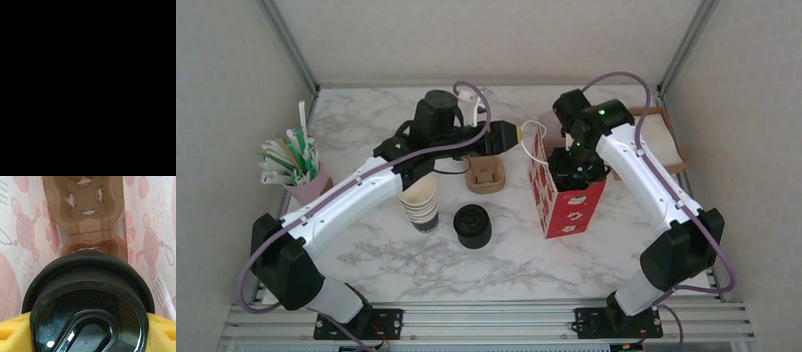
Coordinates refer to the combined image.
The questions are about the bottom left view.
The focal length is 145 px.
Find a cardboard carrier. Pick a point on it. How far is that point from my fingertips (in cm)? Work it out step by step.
Where the fingertips would meet: at (89, 320), depth ~ 9.3 cm
Cardboard carrier: at (88, 216), depth ~ 21.9 cm
Ahead = object depth - fingertip depth = 21.9 - 9.3 = 12.6 cm
Right of the fingertips ~ 0.0 cm
Down from the fingertips ~ -11.0 cm
Distance = sqrt(ahead**2 + right**2 + down**2) = sqrt(12.6**2 + 0.0**2 + (-11.0)**2) = 16.7 cm
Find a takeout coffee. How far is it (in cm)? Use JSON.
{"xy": [88, 286], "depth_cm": 7.0}
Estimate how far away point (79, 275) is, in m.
0.075
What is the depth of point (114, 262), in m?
0.084
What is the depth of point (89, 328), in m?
0.077
